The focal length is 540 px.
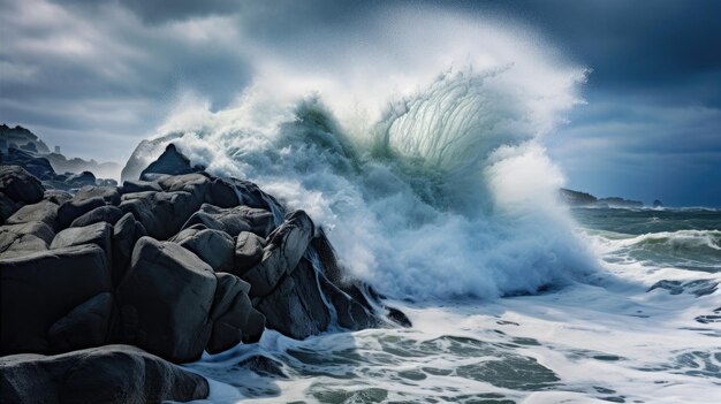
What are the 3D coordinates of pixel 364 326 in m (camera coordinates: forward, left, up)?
(9.52, -0.07, -2.20)

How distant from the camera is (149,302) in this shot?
21.3 ft

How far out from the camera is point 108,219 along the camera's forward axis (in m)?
8.55

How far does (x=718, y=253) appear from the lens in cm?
1981

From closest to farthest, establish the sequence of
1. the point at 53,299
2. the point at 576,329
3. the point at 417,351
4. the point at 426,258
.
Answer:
1. the point at 53,299
2. the point at 417,351
3. the point at 576,329
4. the point at 426,258

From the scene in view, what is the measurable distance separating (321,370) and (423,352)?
1.86m

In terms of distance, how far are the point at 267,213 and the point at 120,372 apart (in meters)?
5.71

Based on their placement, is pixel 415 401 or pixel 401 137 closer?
pixel 415 401

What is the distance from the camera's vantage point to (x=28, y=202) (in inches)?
388

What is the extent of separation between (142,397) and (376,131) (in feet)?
48.0

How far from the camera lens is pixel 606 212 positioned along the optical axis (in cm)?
5662

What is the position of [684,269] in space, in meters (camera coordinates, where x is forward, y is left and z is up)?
(16.27, -9.81, -2.06)

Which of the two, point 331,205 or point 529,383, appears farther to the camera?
point 331,205

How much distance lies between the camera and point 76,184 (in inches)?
1058

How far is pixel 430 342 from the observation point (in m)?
8.88

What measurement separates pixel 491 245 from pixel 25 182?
11.9m

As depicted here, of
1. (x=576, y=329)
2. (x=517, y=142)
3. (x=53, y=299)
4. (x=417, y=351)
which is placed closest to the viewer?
(x=53, y=299)

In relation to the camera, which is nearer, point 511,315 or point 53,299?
point 53,299

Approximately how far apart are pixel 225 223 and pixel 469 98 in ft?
39.9

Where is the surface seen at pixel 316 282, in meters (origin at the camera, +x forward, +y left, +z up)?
(9.60, 0.79, -1.44)

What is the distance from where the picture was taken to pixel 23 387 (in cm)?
424

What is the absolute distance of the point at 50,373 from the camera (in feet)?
14.9

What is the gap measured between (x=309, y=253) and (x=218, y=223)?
1.83 m
